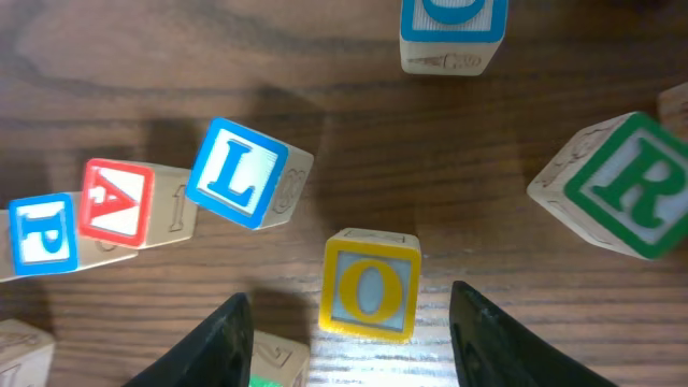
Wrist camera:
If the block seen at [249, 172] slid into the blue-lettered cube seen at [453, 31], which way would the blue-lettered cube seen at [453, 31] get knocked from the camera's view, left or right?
right

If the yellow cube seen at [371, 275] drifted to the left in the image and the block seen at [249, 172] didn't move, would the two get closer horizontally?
yes

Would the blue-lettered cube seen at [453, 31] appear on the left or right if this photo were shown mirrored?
left

